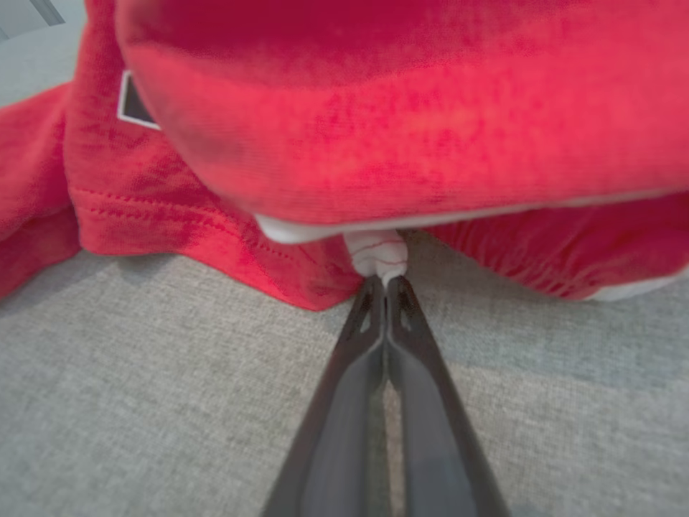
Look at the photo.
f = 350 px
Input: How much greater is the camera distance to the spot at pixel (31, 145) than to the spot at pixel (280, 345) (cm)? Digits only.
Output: 2.6
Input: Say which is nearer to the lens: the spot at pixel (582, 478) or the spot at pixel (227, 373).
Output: spot at pixel (582, 478)
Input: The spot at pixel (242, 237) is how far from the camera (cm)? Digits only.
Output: 10.9
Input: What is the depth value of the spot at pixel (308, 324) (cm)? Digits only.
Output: 9.9
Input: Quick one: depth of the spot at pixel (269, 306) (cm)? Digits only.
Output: 10.5
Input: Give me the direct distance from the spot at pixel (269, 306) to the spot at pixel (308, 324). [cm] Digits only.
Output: 1.4
